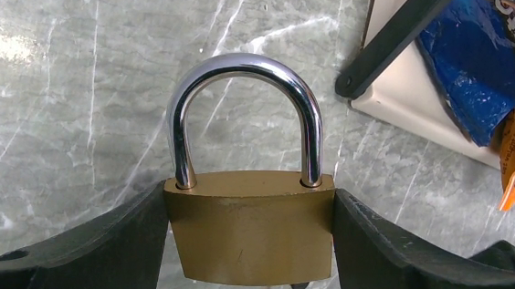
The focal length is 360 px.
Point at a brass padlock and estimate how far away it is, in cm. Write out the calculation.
Location: (248, 228)
Edge pixels: (245, 284), (253, 54)
Size in pixels = sqrt((253 - 245)^2 + (284 - 54)^2) = 230 px
Actual size: about 8.9 cm
Distance = focal length * actual size / size in pixels = 360 * 8.9 / 230 = 13.9 cm
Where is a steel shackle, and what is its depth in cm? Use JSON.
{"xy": [263, 68], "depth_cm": 12.1}
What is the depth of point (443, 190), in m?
0.461
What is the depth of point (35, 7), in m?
0.186
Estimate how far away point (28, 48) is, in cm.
18.7
